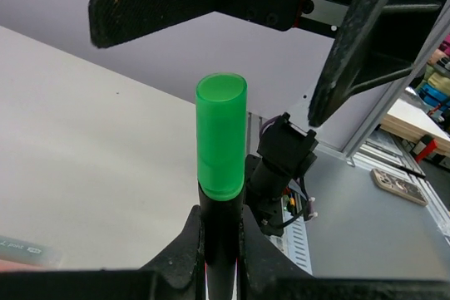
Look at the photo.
**Question:** Hey, how wide's the bright green cap seen at (220,92)? (Unit: mm) A rough figure will do.
**Answer:** 14

**Question:** How long is the bright green cap seen at (220,92) please? (Unit: mm) A rough figure will do.
**Answer:** 41

**Question:** Depth reading at the bright green cap seen at (220,92)? (Unit: mm) A rough figure will do.
**Answer:** 93

